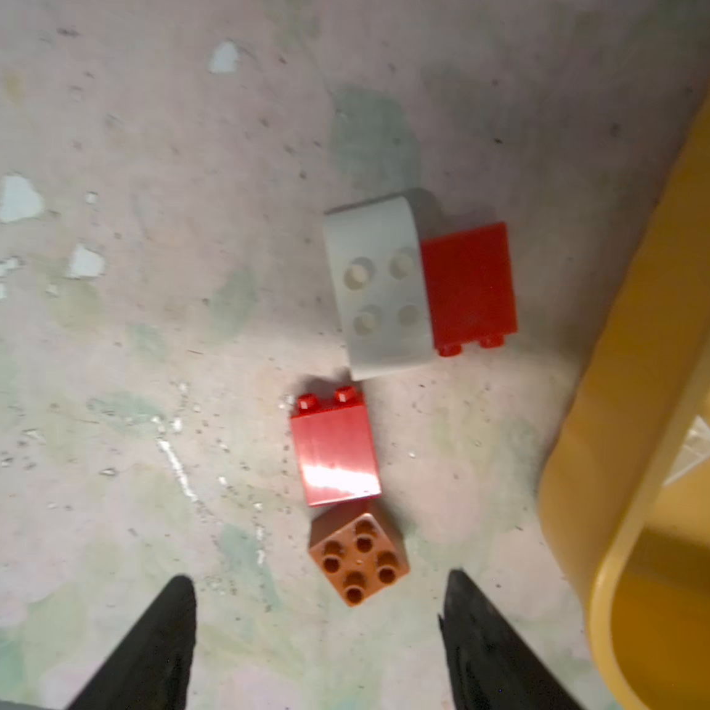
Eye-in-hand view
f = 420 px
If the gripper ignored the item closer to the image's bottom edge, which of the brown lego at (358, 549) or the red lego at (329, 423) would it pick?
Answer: The red lego
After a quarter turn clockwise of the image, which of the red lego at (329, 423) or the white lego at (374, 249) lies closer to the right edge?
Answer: The white lego
